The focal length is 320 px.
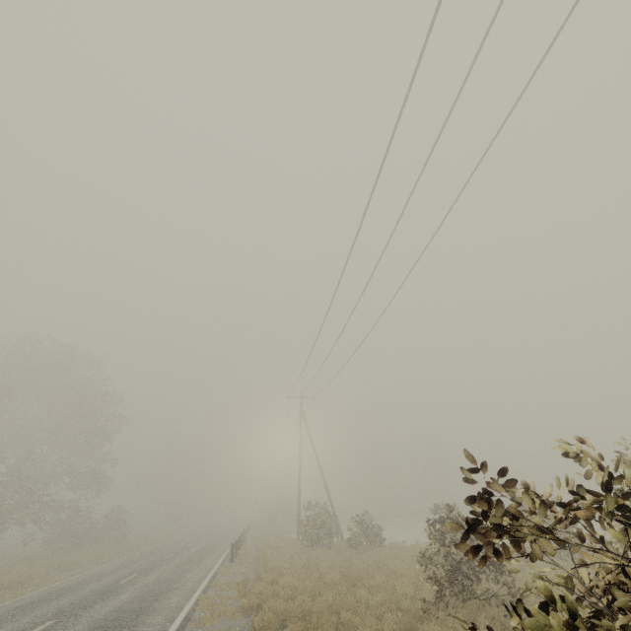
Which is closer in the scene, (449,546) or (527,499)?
(527,499)

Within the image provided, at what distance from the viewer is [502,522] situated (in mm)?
2604

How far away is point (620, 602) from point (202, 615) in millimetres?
12005

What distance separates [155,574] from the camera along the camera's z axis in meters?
15.1

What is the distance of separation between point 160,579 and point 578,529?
1741 centimetres

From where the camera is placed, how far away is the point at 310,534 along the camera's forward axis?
20.2m

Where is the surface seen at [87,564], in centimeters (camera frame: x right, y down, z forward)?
(-1525, 1663, 2108)

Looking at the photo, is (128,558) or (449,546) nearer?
(449,546)

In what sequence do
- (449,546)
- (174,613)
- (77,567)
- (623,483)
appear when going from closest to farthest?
(623,483)
(449,546)
(174,613)
(77,567)

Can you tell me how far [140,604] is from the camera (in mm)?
10391

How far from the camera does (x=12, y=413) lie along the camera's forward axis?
28.9 m

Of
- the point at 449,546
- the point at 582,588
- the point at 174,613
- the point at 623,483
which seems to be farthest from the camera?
the point at 174,613

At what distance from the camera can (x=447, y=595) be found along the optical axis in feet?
29.0

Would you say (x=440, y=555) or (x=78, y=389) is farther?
(x=78, y=389)

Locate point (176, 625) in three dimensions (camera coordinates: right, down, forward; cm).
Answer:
(-378, 845, 860)

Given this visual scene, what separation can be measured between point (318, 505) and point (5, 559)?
85.3ft

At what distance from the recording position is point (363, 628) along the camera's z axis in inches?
306

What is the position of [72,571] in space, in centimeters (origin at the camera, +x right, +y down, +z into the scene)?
(-1490, 1569, 1934)

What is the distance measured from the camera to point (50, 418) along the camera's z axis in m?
30.8

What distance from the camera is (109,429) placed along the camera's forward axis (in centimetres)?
3050
